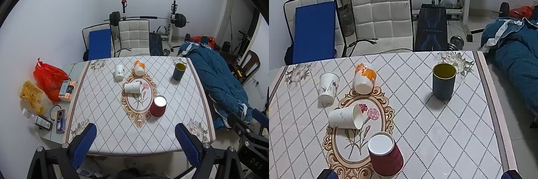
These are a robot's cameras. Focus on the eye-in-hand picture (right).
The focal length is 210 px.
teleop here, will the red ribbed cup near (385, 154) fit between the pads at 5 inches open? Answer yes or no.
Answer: Yes.
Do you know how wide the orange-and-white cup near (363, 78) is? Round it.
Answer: 7 centimeters.
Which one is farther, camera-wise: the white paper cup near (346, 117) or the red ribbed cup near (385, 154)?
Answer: The white paper cup.
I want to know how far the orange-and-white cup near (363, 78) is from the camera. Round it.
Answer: 67 centimeters.
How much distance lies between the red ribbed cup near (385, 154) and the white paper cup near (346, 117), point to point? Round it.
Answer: 20 centimeters.
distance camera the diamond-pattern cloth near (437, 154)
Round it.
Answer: 58 centimeters.
